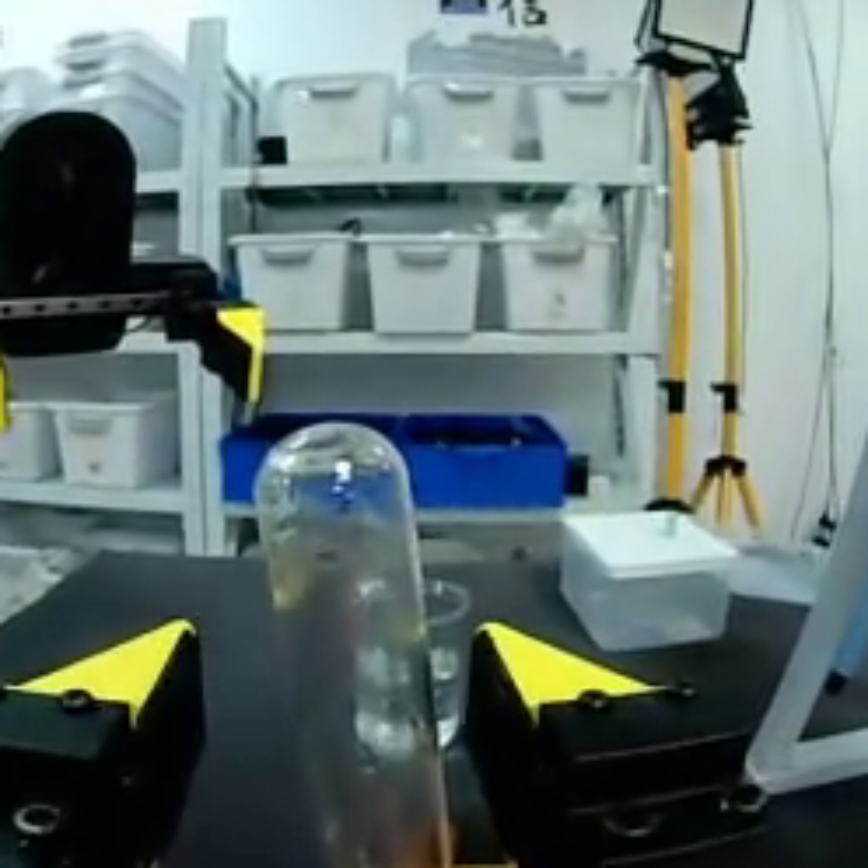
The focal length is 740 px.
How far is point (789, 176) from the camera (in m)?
2.17
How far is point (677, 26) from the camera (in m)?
1.45
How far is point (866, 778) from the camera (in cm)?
25.6
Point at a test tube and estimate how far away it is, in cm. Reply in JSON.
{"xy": [390, 806], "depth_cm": 9.0}
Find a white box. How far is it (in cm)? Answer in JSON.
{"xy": [421, 274], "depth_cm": 170.6}
